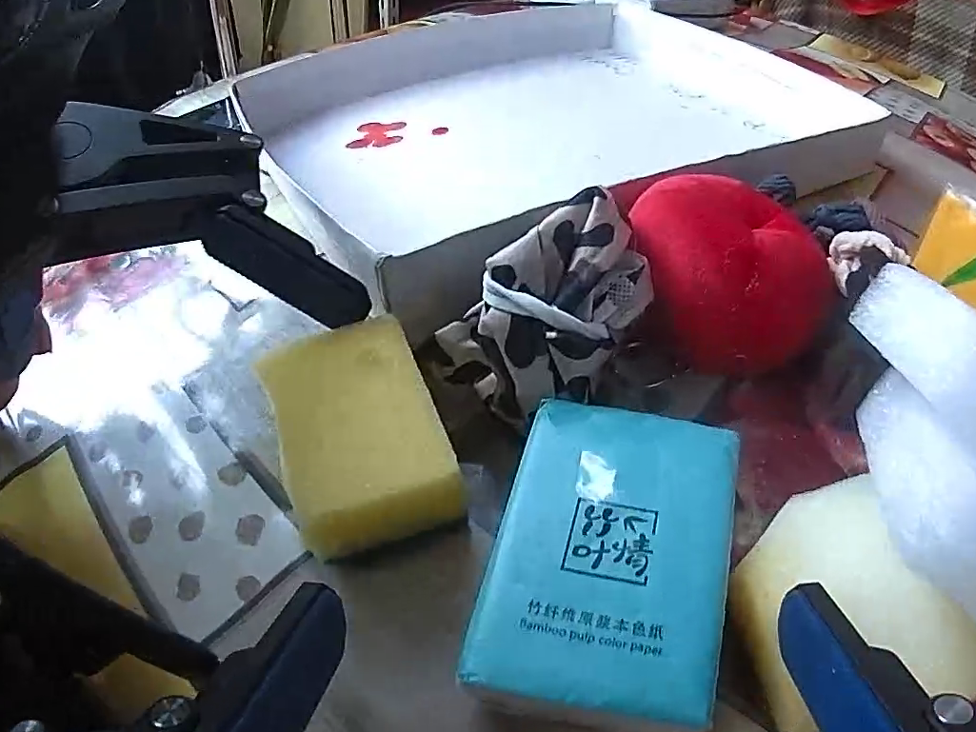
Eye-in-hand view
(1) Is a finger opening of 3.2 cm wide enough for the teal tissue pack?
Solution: no
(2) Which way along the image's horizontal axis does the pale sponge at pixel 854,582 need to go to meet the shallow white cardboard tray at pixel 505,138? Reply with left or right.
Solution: left
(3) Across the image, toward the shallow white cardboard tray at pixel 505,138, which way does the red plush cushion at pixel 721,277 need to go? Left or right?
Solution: left
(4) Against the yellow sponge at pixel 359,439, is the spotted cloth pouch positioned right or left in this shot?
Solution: right
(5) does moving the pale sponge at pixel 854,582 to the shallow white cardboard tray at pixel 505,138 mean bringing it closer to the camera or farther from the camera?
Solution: farther
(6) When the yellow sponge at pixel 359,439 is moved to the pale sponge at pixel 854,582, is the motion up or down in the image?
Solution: down
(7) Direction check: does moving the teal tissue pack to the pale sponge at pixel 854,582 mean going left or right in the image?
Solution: right
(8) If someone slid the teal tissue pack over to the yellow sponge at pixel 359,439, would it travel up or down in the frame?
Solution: up
